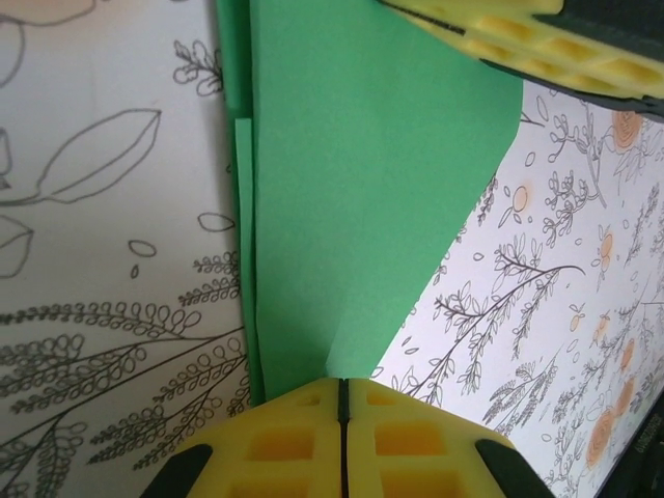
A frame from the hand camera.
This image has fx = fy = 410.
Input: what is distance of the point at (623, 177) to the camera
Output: 19.5 centimetres
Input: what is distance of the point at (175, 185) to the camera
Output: 6.7 centimetres
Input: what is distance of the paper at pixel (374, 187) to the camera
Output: 8.8 centimetres
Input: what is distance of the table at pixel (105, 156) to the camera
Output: 6.0 centimetres
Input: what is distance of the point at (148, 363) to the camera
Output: 7.0 centimetres
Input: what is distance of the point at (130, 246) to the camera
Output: 6.5 centimetres
